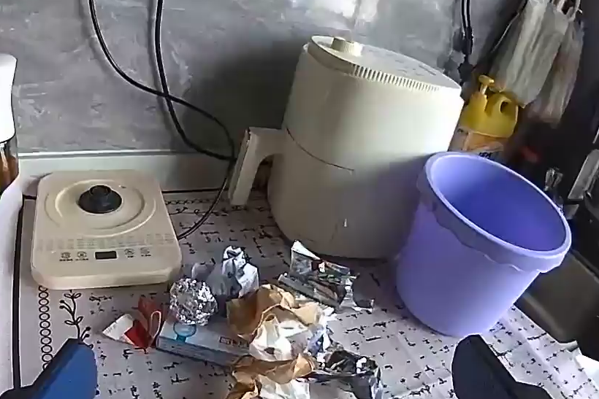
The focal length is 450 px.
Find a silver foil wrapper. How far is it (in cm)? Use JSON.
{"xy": [189, 300], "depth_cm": 40.7}
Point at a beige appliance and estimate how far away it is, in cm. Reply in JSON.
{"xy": [367, 112], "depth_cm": 48.4}
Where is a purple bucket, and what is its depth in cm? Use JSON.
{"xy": [473, 273], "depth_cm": 43.5}
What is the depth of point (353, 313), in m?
0.52
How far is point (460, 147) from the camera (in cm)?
81.3
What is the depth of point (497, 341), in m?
0.51
